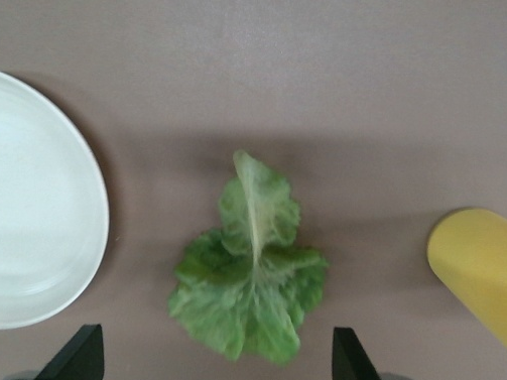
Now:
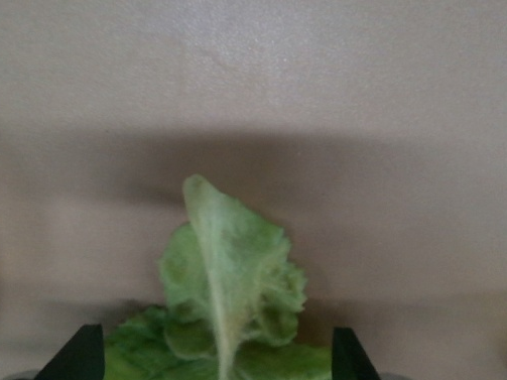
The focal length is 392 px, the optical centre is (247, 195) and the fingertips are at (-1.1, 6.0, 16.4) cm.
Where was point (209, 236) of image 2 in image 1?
[247, 181]
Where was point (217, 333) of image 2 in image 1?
[251, 236]
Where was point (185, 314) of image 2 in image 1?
[233, 230]
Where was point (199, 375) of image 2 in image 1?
[241, 267]
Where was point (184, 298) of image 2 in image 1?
[232, 220]
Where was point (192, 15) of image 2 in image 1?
[232, 63]
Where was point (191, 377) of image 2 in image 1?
[236, 268]
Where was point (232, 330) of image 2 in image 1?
[260, 234]
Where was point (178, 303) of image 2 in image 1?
[229, 224]
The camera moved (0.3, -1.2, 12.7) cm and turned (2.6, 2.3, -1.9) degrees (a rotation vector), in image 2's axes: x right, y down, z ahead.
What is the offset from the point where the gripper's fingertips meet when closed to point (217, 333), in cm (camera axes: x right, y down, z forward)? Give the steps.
In image 1: (251, 236)
Lens distortion: small
With the camera's turn undone = (251, 236) rotated by (-2.6, -2.3, 1.9) degrees = (234, 254)
Disparity in y = 254 - 333 = -79 px
Pixels from centre = 254 - 195 = 59 px
Depth = (focal length × move down - pixels from centre × move ahead) / disparity = (392 × (-1.2) - 59 × 12.7) / (-79) = (-470.4 - 749.3) / (-79) = -1219.7 / (-79) = 15.4 cm
Right of the camera = (x - centre x) × depth / focal length = (217 - 247) × 15.4 / 392 = -1.2 cm
Down from the camera = (y - centre y) × depth / focal length = (333 - 195) × 15.4 / 392 = 5.4 cm
Offset = (right, down, depth) - fingertips = (-1.2, 5.4, 15.4) - (-1.1, 6.0, 16.4) = (-0.1, -0.6, -1.0) cm
Between the fingers? yes
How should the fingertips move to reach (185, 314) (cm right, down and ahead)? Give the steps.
In image 1: (233, 230)
Lens distortion: small
With the camera's turn undone = (233, 230) rotated by (-2.6, -2.3, 1.9) degrees = (216, 247)
Disparity in y = 247 - 314 = -67 px
Pixels from centre = 247 - 195 = 52 px
Depth = (focal length × move down - pixels from centre × move ahead) / disparity = (392 × (-1.2) - 52 × 12.7) / (-67) = (-470.4 - 660.4) / (-67) = -1130.8 / (-67) = 16.9 cm
Right of the camera = (x - centre x) × depth / focal length = (185 - 247) × 16.9 / 392 = -2.7 cm
Down from the camera = (y - centre y) × depth / focal length = (314 - 195) × 16.9 / 392 = 5.1 cm
Offset = (right, down, depth) - fingertips = (-2.7, 5.1, 16.9) - (-1.1, 6.0, 16.4) = (-1.6, -0.9, 0.5) cm
Between the fingers? maybe
